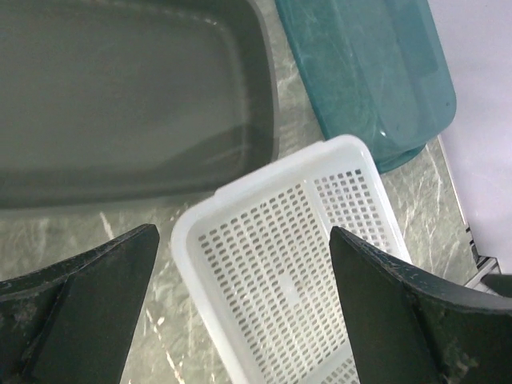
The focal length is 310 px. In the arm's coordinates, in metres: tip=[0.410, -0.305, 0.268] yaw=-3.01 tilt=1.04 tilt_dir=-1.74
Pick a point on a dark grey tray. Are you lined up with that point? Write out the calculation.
Dark grey tray: pixel (132, 100)
Going straight down, the gripper lands at: (185, 229)
Gap right in the picture ≈ -0.044 m
Gap up in the picture ≈ 0.150 m
Picture right, in the arm's axes = (cos(yaw), sin(yaw)) = (cos(-3.01), sin(-3.01)) = (-0.991, -0.131)
Picture up, in the arm's axes = (-sin(yaw), cos(yaw)) = (0.131, -0.991)
Move = gap right * picture right + gap up * picture up = -0.044 * (-0.991, -0.131) + 0.150 * (0.131, -0.991) = (0.063, -0.143) m
Target = tip + move = (0.410, -0.305) + (0.063, -0.143) = (0.473, -0.448) m
Distance to move = sqrt(0.063^2 + (-0.143)^2) = 0.156 m
Lined up (within 0.02 m)? 0.156 >= 0.02, so no
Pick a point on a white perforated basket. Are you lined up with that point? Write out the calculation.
White perforated basket: pixel (250, 247)
Going straight down, the gripper lands at: (185, 229)
Gap right in the picture ≈ 0.115 m
Gap up in the picture ≈ -0.026 m
Picture right, in the arm's axes = (cos(yaw), sin(yaw)) = (cos(-3.01), sin(-3.01)) = (-0.991, -0.131)
Picture up, in the arm's axes = (-sin(yaw), cos(yaw)) = (0.131, -0.991)
Move = gap right * picture right + gap up * picture up = 0.115 * (-0.991, -0.131) + (-0.026) * (0.131, -0.991) = (-0.117, 0.011) m
Target = tip + move = (0.410, -0.305) + (-0.117, 0.011) = (0.293, -0.294) m
Distance to move = sqrt((-0.117)^2 + 0.011^2) = 0.118 m
Lined up (within 0.02 m)? 0.118 >= 0.02, so no
